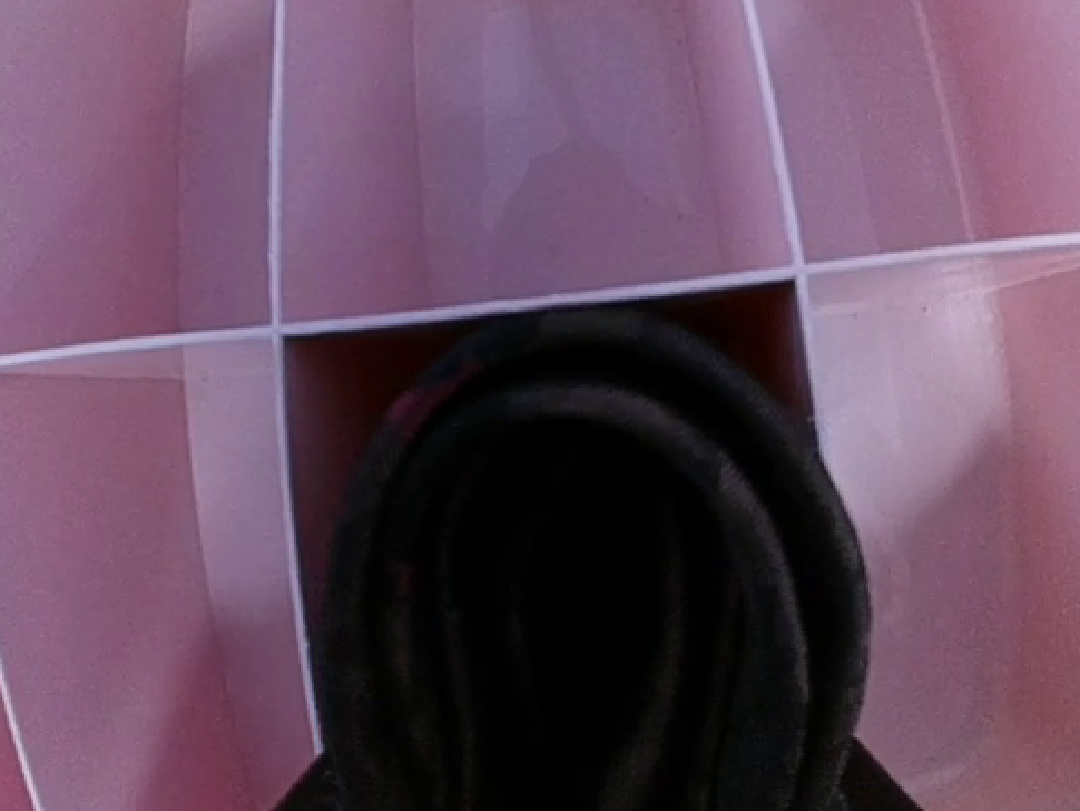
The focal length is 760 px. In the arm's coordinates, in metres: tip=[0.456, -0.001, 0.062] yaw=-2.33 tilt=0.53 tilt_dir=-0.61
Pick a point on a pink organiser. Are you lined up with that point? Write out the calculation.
Pink organiser: pixel (847, 90)
Going straight down, the gripper lands at: (589, 708)
Error right in the picture ≈ 0.052 m
Error up in the picture ≈ 0.105 m
Picture right, in the arm's axes = (cos(yaw), sin(yaw)) = (cos(-2.33), sin(-2.33)) = (-0.688, -0.725)
Picture up, in the arm's axes = (-sin(yaw), cos(yaw)) = (0.725, -0.688)
Move = error right × picture right + error up × picture up = 0.052 × (-0.688, -0.725) + 0.105 × (0.725, -0.688) = (0.040, -0.110) m
Target = tip + move = (0.456, -0.001) + (0.040, -0.110) = (0.496, -0.111) m
Distance to move = √(0.040² + (-0.110)²) = 0.117 m
Lined up (within 0.02 m)? 0.117 ≥ 0.02, so no
